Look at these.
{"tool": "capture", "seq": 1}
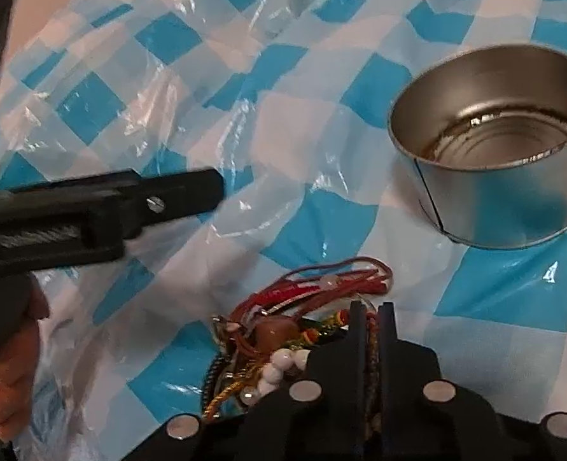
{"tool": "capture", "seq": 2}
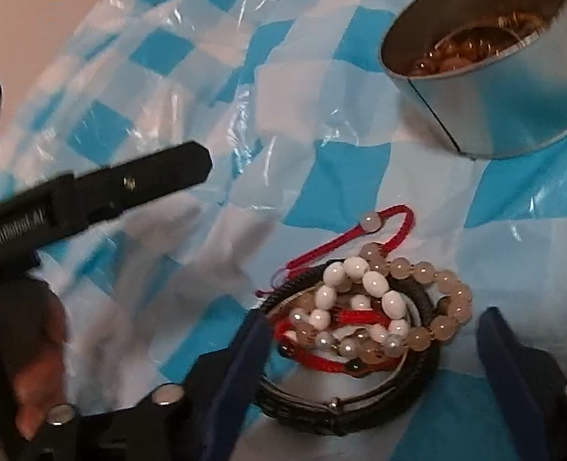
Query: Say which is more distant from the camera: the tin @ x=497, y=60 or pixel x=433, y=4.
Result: pixel x=433, y=4
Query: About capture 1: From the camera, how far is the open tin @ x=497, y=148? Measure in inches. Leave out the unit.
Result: 7.2
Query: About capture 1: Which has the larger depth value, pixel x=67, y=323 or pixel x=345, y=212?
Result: pixel x=67, y=323
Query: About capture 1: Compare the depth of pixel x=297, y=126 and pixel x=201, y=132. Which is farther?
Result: pixel x=201, y=132
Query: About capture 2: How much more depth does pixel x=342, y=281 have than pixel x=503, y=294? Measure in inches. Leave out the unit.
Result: 1.3
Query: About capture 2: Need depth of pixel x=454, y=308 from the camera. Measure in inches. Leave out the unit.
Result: 4.7
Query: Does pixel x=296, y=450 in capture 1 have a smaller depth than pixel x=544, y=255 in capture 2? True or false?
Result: True
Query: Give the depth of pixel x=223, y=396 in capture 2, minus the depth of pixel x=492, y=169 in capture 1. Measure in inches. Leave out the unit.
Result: -1.5
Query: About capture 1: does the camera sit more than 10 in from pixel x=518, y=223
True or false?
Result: False
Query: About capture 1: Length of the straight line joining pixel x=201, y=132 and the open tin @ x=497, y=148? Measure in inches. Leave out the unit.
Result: 9.9
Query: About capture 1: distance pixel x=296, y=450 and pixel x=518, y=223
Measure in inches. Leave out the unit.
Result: 5.0
